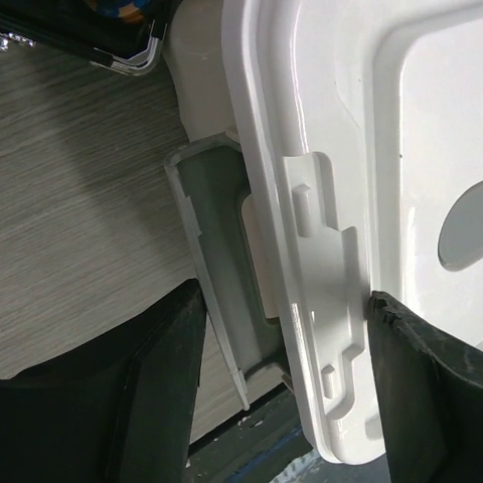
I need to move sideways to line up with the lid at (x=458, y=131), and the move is 6 cm to the right.
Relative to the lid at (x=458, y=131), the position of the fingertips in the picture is lower.
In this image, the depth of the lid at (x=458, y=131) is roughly 14 cm.
